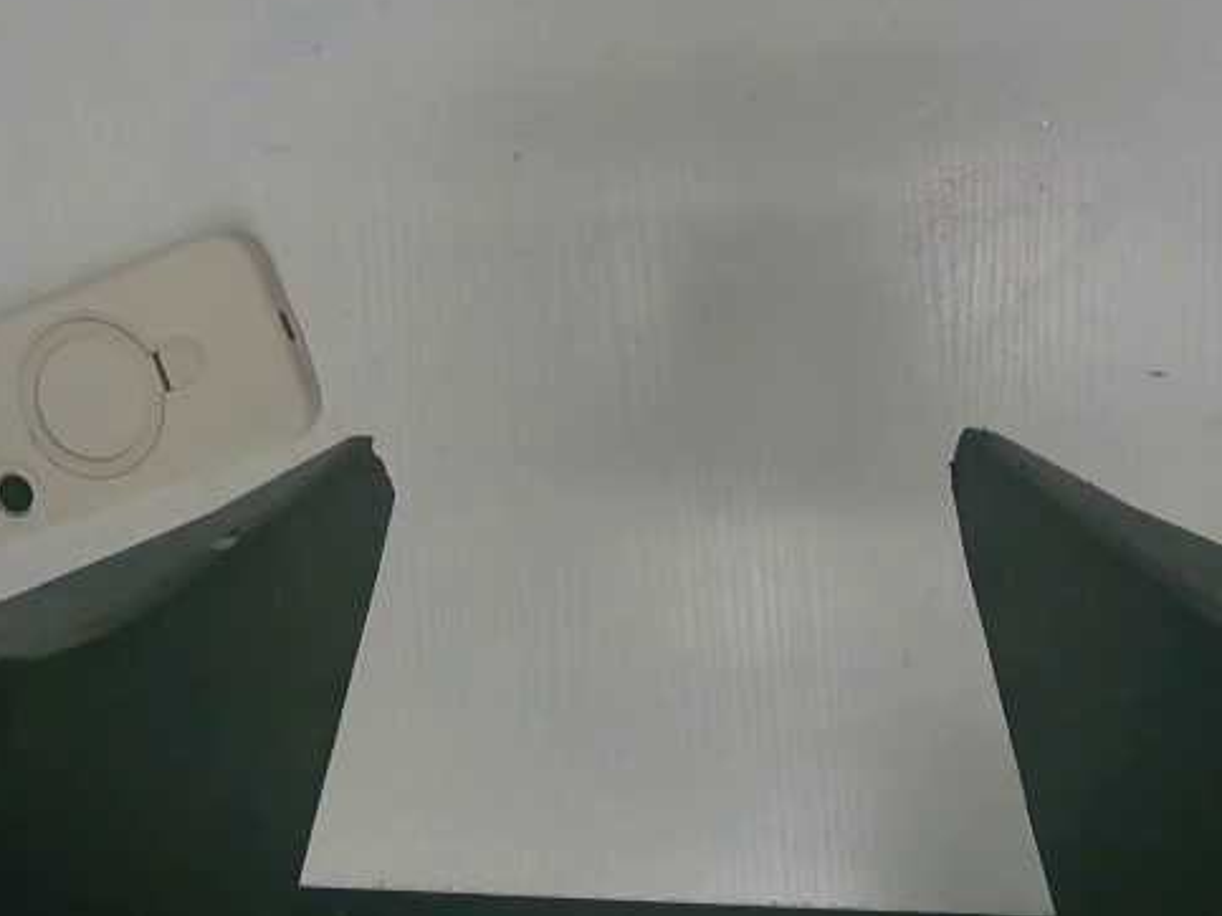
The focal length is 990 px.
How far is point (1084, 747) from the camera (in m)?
0.103
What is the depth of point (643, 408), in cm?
32.3
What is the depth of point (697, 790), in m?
0.333
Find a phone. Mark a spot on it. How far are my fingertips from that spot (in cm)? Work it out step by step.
Where the fingertips would meet: pixel (669, 454), depth ≈ 14.9 cm
Phone: pixel (145, 380), depth ≈ 34.5 cm
Forward = object depth − fingertip depth = 34.5 − 14.9 = 19.6 cm
Right of the fingertips ≈ -18.6 cm
Down from the fingertips ≈ -0.2 cm
Straight-line distance = √(forward² + right² + down²) = √(19.6² + (-18.6)² + (-0.2)²) = 27.0 cm
